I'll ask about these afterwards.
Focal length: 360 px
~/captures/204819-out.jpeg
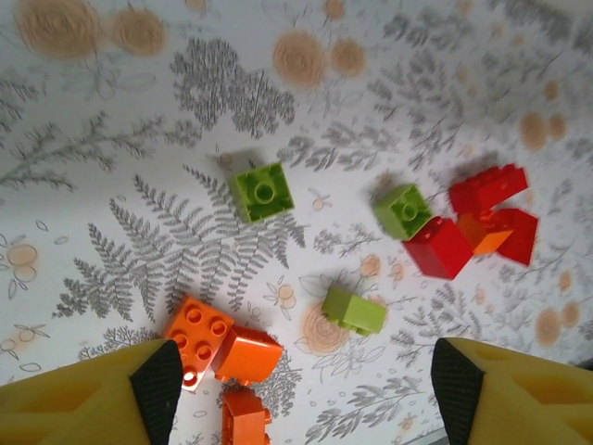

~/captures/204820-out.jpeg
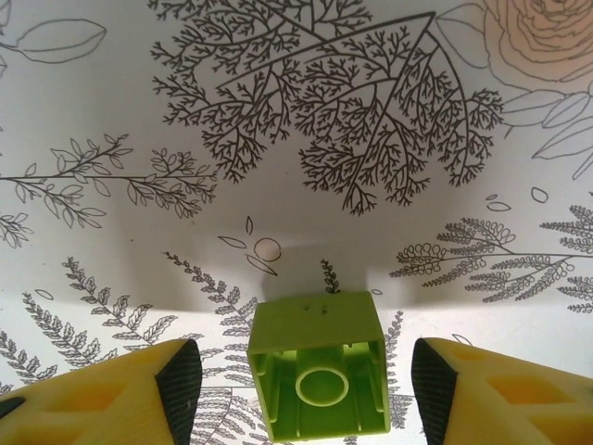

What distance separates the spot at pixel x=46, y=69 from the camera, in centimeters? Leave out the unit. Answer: 8.2
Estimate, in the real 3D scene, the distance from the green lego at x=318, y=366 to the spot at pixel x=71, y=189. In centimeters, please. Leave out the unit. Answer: 7.7
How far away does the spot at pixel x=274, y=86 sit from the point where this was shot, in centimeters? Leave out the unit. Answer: 8.3
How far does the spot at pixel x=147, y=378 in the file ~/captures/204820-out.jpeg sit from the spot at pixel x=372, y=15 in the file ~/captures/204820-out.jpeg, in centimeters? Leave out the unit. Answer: 8.8
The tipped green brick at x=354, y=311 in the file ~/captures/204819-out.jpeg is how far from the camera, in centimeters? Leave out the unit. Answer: 24.0
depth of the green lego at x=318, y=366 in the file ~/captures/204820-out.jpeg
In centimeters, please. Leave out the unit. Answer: 8.6
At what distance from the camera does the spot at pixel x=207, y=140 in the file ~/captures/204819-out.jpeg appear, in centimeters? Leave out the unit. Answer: 23.3
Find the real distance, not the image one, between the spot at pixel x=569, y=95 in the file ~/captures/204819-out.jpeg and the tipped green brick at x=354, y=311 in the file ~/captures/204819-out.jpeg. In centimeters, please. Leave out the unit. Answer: 35.7
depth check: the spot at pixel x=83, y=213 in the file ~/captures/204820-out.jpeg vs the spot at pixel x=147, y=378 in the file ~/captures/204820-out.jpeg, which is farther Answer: spot at pixel x=83, y=213 in the file ~/captures/204820-out.jpeg
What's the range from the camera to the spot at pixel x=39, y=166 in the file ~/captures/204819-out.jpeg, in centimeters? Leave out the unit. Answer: 19.6
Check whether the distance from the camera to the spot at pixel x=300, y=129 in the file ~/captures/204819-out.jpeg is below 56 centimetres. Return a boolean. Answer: true
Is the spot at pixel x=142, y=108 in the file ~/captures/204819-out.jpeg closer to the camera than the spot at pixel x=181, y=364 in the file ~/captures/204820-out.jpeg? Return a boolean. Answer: false
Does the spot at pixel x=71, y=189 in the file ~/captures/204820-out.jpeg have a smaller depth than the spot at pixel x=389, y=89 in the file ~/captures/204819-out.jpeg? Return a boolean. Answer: true
